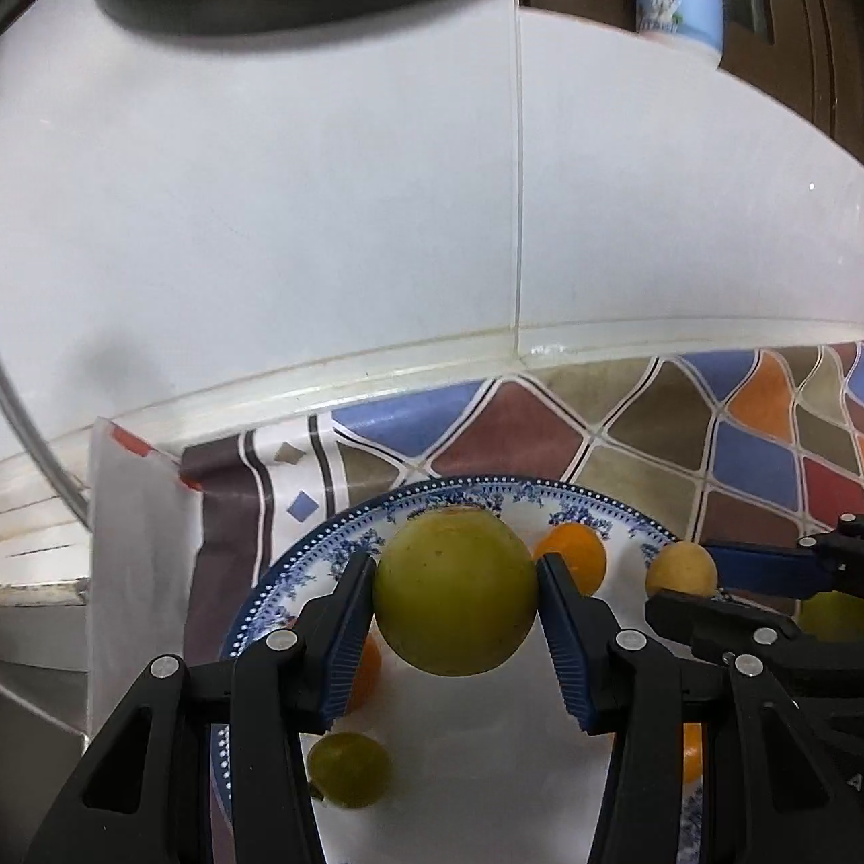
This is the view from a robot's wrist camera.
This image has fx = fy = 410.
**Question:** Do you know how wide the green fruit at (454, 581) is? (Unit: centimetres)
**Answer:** roughly 4.2 cm

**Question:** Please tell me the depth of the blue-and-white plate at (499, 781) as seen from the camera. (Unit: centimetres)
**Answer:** About 11.2 cm.

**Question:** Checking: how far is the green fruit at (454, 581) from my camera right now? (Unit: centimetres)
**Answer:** It's about 9.4 cm away.

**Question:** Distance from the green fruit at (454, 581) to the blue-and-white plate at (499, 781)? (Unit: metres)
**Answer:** Around 0.089 m, point to point.

